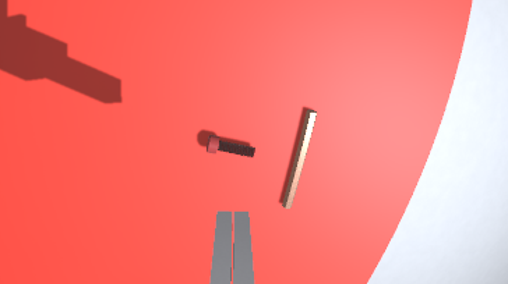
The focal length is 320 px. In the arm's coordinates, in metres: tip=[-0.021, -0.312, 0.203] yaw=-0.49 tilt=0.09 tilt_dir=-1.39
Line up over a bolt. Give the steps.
Bolt: pixel (228, 146)
Spot straight below the gripper: (225, 134)
Gap right in the picture ~ 0.002 m
Gap up in the picture ~ -0.006 m
Picture right, in the arm's axes = (cos(yaw), sin(yaw)) = (cos(-0.49), sin(-0.49)) = (0.882, -0.471)
Picture up, in the arm's axes = (-sin(yaw), cos(yaw)) = (0.471, 0.882)
Move = gap right * picture right + gap up * picture up = 0.002 * (0.882, -0.471) + (-0.006) * (0.471, 0.882) = (-0.001, -0.006) m
Target = tip + move = (-0.021, -0.312) + (-0.001, -0.006) = (-0.022, -0.318) m
Length of the move = sqrt((-0.001)**2 + (-0.006)**2) = 0.006 m
Already lined up (within 0.02 m)? 0.006 < 0.02, so yes
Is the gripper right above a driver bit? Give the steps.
Driver bit: pixel (299, 158)
Spot straight below the gripper: (225, 134)
Gap right in the picture ~ 0.052 m
Gap up in the picture ~ -0.015 m
Picture right, in the arm's axes = (cos(yaw), sin(yaw)) = (cos(-0.49), sin(-0.49)) = (0.882, -0.471)
Picture up, in the arm's axes = (-sin(yaw), cos(yaw)) = (0.471, 0.882)
Move = gap right * picture right + gap up * picture up = 0.052 * (0.882, -0.471) + (-0.015) * (0.471, 0.882) = (0.039, -0.038) m
Target = tip + move = (-0.021, -0.312) + (0.039, -0.038) = (0.018, -0.350) m
Length of the move = sqrt(0.039**2 + (-0.038)**2) = 0.054 m
Lined up (within 0.02 m)? 0.054 >= 0.02, so no
